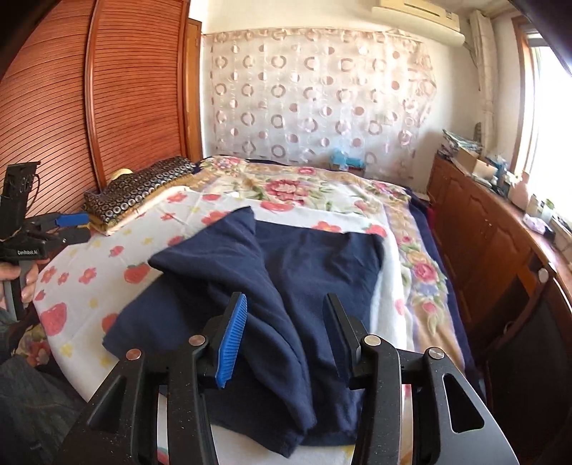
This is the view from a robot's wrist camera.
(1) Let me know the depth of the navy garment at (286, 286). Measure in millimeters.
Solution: I'd estimate 249 millimeters.
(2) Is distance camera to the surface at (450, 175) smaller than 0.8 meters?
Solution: no
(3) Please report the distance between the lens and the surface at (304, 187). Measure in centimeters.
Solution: Maybe 119.8 centimeters.
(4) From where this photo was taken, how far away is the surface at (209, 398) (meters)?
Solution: Its depth is about 0.140 meters.
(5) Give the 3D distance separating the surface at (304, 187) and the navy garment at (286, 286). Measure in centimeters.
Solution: I get 102.3 centimeters.
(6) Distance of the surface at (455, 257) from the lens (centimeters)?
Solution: Approximately 122.1 centimeters.
